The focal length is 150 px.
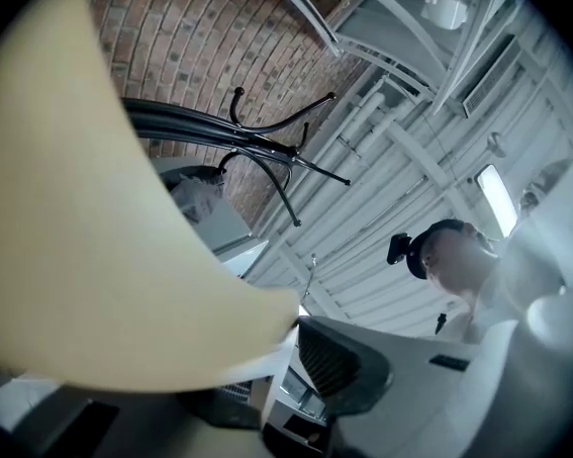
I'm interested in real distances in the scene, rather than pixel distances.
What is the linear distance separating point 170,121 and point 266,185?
1.332 meters

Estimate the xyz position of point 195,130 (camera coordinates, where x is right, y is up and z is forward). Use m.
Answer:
(-0.143, 0.160, 0.202)

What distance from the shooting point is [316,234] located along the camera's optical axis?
1993mm

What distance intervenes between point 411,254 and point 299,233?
1.794 m

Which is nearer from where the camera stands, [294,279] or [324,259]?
[324,259]

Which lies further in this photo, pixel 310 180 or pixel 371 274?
pixel 371 274

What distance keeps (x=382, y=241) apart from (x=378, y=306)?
94.5 cm

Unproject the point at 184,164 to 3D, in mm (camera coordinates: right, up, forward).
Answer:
(-435, 287, 562)

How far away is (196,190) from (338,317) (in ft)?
7.833

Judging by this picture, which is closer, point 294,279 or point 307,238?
point 307,238

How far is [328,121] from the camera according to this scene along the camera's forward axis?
1210 mm

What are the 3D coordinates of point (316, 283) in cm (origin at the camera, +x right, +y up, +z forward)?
(45.4, -80.5, 215.6)

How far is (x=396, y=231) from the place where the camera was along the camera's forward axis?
1429 mm

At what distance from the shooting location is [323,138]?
1.282 meters

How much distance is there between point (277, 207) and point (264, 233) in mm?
448

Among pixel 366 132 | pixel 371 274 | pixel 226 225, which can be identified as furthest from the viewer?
pixel 371 274

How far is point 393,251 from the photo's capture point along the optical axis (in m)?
0.389

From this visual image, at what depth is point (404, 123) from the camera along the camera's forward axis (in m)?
1.102

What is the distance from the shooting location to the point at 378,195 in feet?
4.771

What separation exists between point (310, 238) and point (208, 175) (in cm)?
183.9

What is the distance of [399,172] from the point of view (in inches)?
50.20

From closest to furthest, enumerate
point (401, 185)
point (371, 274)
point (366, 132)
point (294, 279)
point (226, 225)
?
point (226, 225)
point (366, 132)
point (401, 185)
point (371, 274)
point (294, 279)

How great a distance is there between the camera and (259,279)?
3009 millimetres
